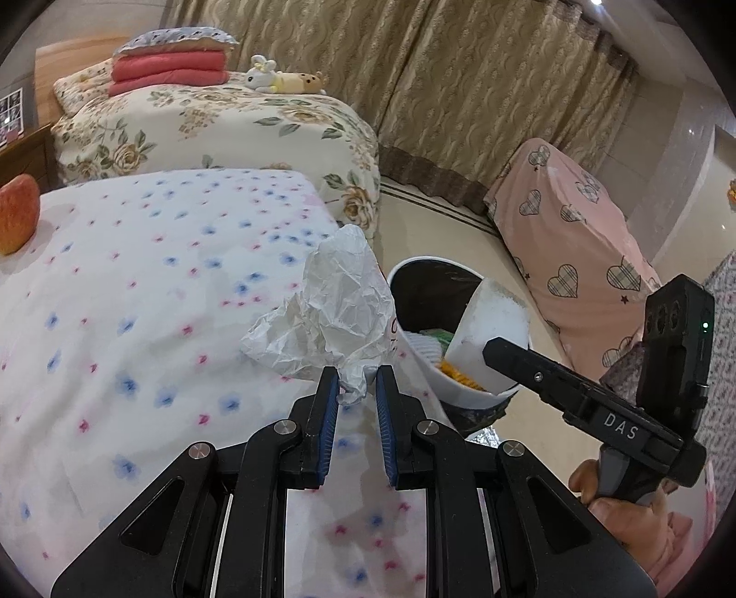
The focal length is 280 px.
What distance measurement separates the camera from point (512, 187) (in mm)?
1644

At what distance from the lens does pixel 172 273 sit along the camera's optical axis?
0.195m

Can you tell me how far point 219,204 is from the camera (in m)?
0.275

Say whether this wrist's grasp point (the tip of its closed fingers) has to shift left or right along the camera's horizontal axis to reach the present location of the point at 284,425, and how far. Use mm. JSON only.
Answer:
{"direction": "left", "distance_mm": 21}

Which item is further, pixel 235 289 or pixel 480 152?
pixel 480 152

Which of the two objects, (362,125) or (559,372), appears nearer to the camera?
(559,372)

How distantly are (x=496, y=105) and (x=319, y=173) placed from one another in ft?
5.280

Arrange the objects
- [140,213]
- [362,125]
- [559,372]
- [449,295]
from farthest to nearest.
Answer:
[362,125] → [449,295] → [140,213] → [559,372]

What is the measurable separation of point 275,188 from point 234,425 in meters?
0.289

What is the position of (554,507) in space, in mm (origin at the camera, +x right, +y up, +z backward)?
(49, -50, -42)

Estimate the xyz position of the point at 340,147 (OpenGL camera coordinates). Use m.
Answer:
(-0.042, 0.460, -0.754)

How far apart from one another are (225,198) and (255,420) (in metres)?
0.253

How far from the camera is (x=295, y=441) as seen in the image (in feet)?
0.239

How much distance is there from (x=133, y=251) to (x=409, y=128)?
192.9 cm

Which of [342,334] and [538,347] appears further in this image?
[538,347]

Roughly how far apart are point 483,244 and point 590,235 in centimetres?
74.0

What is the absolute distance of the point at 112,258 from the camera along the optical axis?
0.181 metres

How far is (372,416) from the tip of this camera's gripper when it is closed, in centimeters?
5.4

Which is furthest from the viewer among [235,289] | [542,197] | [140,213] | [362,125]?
[542,197]

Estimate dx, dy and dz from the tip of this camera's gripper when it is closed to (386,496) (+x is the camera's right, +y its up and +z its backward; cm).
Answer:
(1.8, -7.4, -0.3)

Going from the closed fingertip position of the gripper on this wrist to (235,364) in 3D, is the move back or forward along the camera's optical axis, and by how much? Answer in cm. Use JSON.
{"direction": "forward", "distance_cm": 3.3}

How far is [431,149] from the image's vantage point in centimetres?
174.1

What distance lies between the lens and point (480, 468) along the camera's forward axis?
62 millimetres

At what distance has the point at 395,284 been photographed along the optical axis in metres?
0.328

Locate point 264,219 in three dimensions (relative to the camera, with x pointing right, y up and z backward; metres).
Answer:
(-0.093, 0.086, -0.275)

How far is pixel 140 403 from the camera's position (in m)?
0.123

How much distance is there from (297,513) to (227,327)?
0.125m
